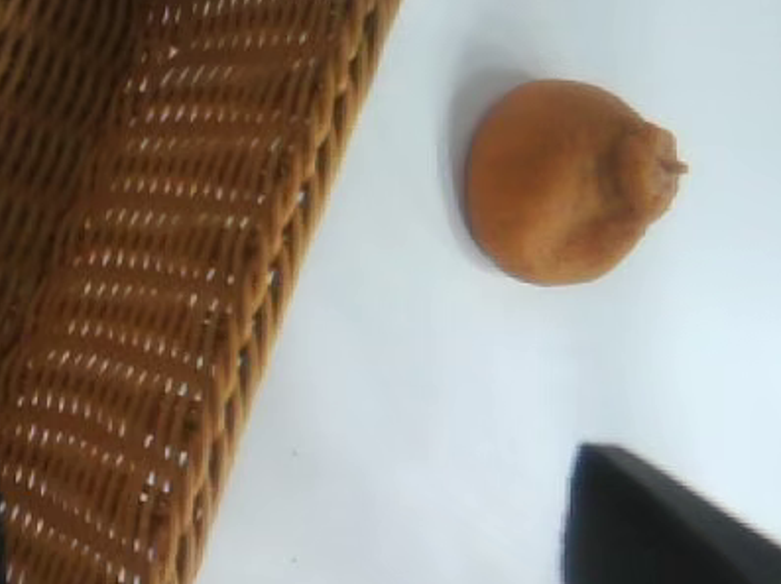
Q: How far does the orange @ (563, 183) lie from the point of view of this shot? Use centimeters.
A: It's about 39.6 cm away.
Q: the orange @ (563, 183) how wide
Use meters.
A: 0.081 m
